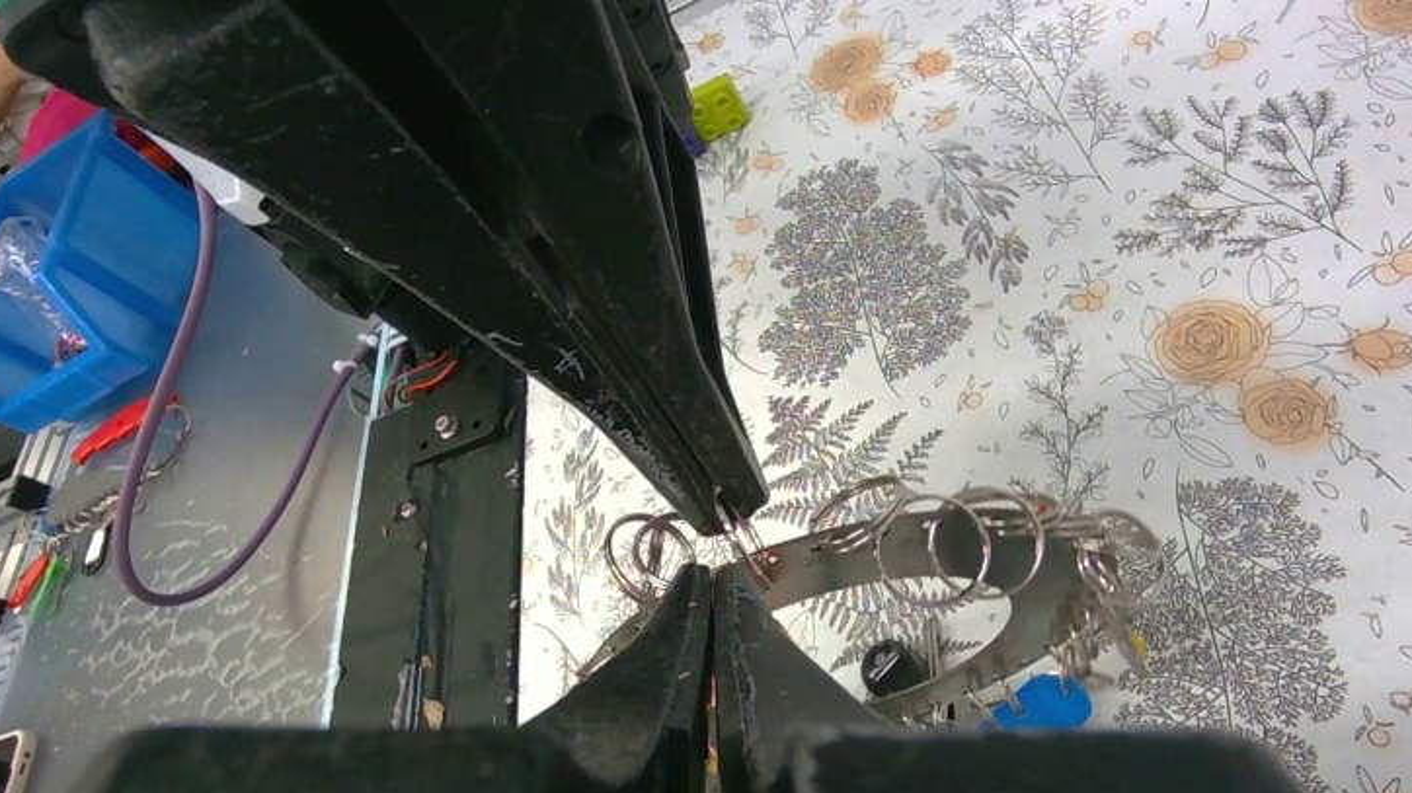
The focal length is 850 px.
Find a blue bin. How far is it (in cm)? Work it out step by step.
Position in the image: (116, 213)
Opposite edges: (10, 425), (134, 152)
Apparent size = √((134 − 10)² + (425 − 152)²) = 300 px
Real size ≈ 26.1 cm
Distance = focal length × real size / apparent size = 850 × 26.1 / 300 = 74.0 cm
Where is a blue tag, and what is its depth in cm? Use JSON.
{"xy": [1058, 706], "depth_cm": 29.7}
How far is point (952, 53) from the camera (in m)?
0.463
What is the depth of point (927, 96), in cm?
45.9
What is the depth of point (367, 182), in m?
0.108
